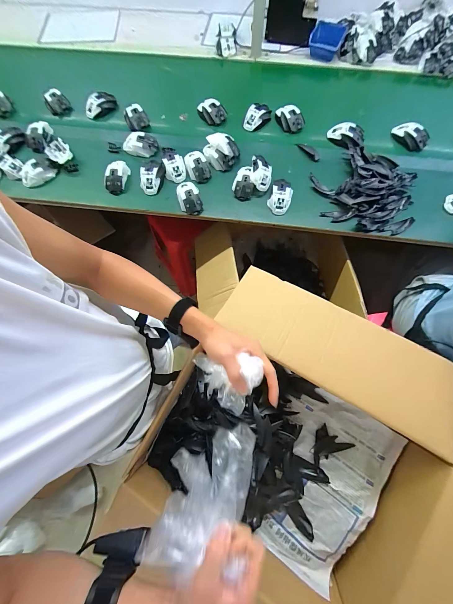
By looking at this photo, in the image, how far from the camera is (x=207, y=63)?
0.972 meters

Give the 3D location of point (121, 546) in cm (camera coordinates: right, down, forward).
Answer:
(-13.7, 31.9, 31.7)

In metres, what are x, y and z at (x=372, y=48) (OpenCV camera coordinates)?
(0.565, -0.982, 0.939)

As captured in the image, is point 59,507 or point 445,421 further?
point 59,507

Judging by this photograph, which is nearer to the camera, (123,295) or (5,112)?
(123,295)

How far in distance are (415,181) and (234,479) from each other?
3.132ft

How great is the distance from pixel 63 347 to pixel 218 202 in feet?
2.070

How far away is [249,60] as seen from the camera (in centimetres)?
97.5

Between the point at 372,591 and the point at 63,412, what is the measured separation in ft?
2.057

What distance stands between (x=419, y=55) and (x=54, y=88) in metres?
1.362

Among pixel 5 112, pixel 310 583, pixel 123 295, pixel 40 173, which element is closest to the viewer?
pixel 123 295

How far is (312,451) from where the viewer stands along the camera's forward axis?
543mm

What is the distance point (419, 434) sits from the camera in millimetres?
424

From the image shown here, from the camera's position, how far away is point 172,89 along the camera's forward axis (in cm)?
99.3

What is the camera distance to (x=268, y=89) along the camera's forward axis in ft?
3.413

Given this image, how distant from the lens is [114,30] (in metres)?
1.068

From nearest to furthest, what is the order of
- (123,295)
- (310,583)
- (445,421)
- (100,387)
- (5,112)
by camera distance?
(100,387) < (123,295) < (445,421) < (310,583) < (5,112)

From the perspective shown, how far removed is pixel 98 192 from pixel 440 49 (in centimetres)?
137.9

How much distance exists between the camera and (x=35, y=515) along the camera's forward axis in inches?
42.12

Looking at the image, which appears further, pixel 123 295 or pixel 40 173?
pixel 40 173

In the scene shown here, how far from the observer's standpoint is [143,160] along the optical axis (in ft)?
2.622

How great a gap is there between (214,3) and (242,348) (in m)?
1.472

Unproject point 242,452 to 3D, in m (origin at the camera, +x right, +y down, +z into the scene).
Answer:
(0.021, 0.197, 0.318)
